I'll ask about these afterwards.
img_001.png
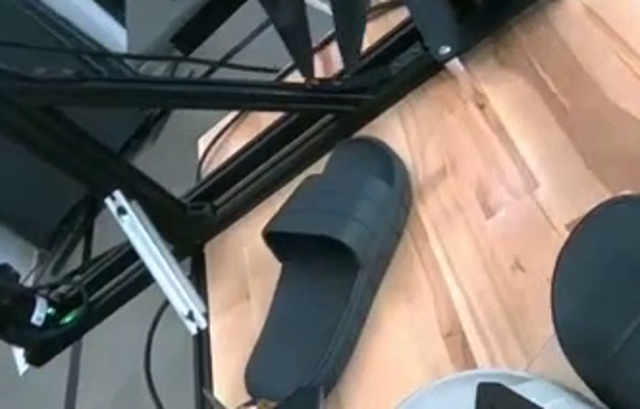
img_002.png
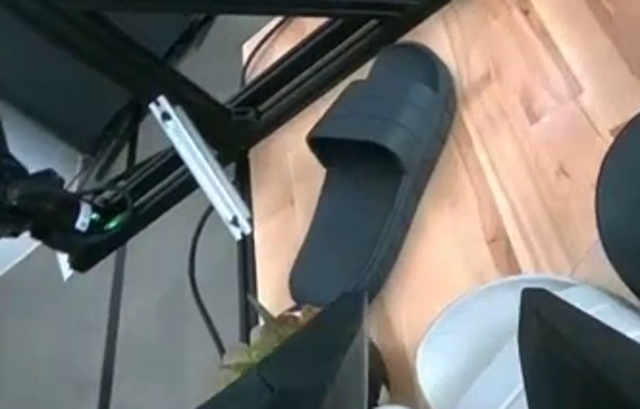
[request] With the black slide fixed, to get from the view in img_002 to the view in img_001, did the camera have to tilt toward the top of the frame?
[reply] yes
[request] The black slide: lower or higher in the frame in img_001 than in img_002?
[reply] lower
